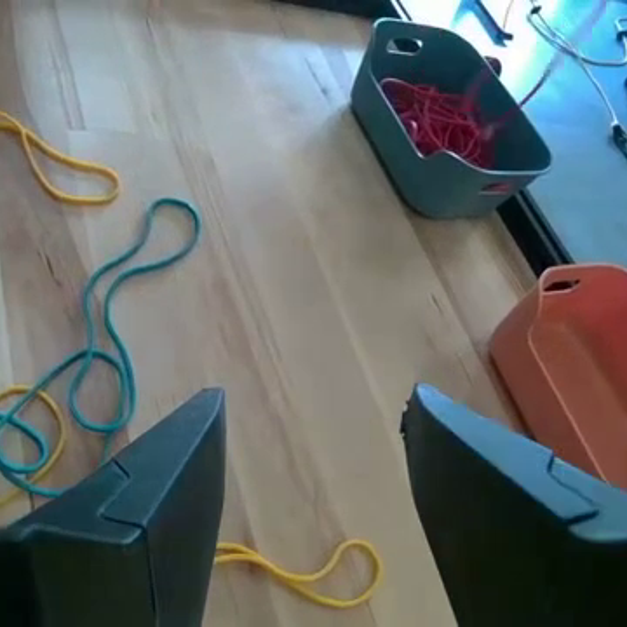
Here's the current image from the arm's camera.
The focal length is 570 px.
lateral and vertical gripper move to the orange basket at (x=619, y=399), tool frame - 21.9 cm right, 12.7 cm down
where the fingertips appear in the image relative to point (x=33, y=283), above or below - below
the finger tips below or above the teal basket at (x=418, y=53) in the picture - below
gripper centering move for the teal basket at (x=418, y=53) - 10.9 cm right, 9.2 cm up
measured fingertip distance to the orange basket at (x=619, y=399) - 34.1 cm
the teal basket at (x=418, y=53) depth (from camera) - 45.1 cm
